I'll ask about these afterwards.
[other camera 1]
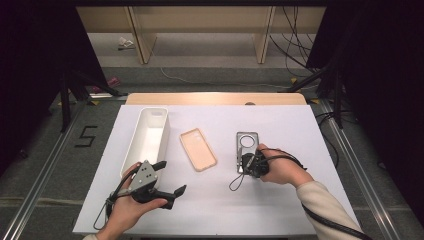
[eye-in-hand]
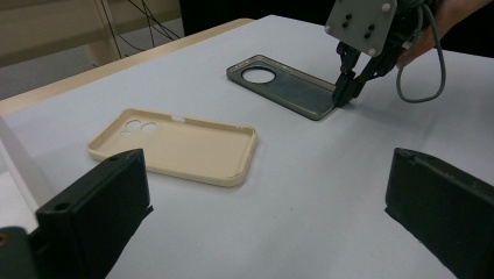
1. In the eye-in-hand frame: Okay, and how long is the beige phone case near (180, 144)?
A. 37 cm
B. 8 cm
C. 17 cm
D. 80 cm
C
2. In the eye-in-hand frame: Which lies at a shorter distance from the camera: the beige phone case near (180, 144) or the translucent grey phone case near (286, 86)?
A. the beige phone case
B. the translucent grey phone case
A
